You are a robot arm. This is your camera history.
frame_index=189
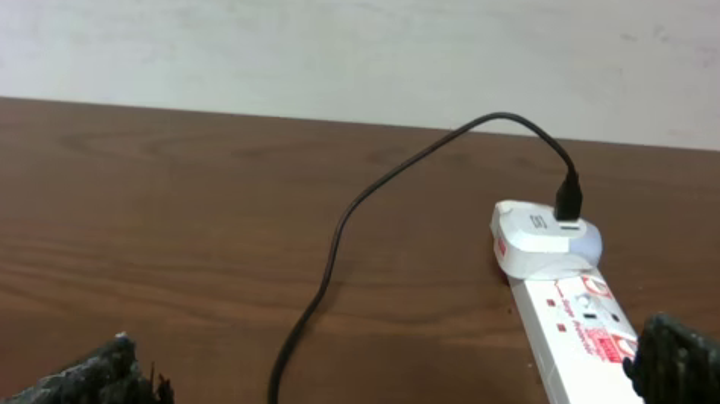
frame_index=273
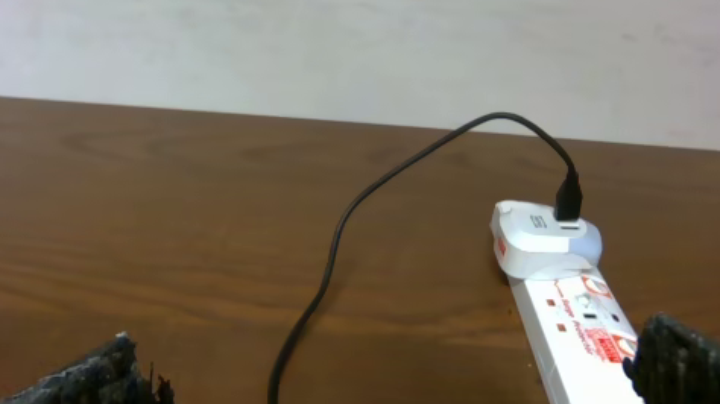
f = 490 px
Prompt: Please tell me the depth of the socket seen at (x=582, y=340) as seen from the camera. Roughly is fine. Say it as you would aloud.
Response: Thirty centimetres.

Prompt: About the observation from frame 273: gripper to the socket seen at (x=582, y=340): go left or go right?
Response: Right.

